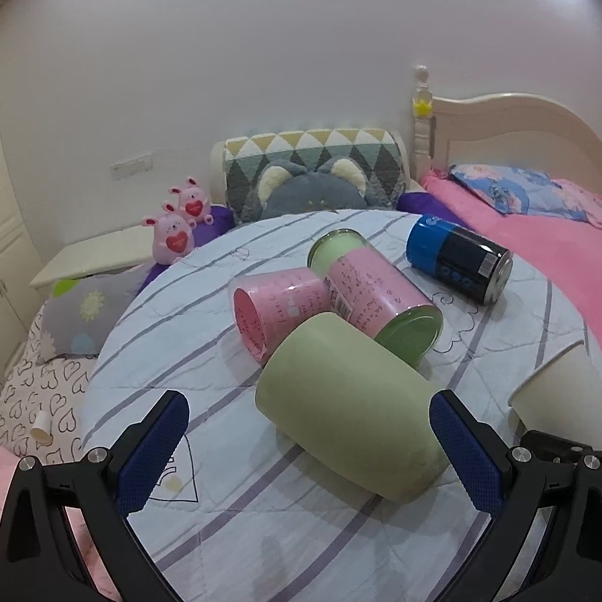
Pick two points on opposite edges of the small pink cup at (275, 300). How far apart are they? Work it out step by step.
Physical span ~ 8.3 cm
Edge pixels: (239, 330), (311, 271)
Apparent span = sqrt((311 - 239)**2 + (330 - 271)**2) = 93 px
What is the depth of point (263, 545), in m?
0.123
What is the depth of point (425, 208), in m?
0.840
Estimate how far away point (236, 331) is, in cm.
26.4
